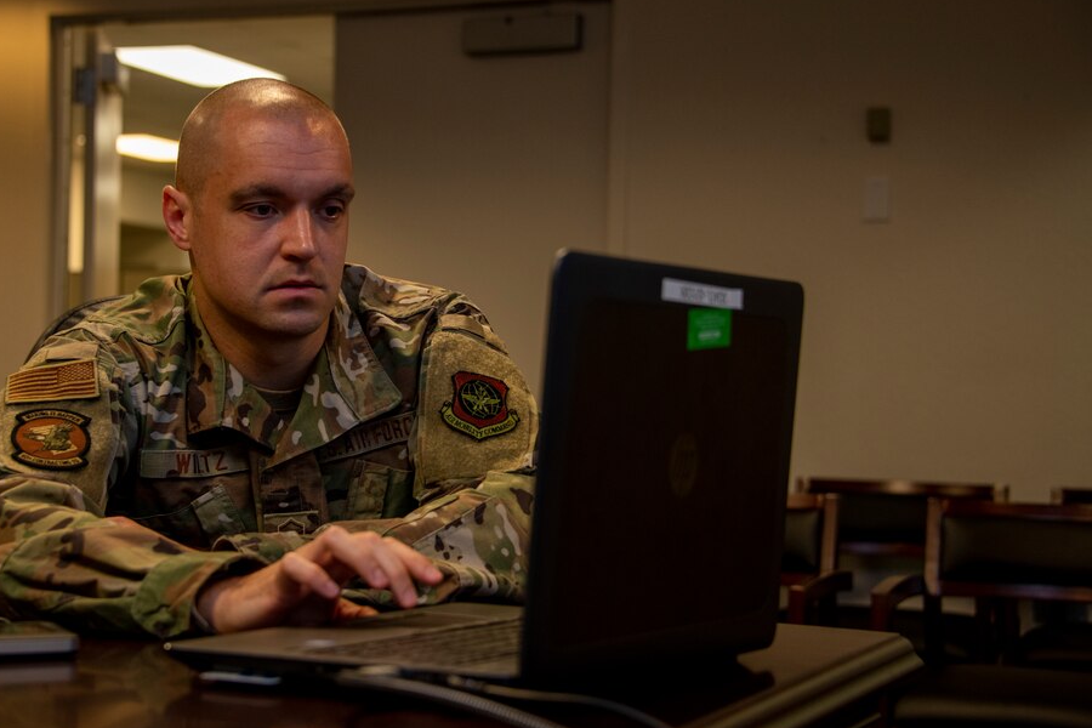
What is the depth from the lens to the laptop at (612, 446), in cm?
92.0
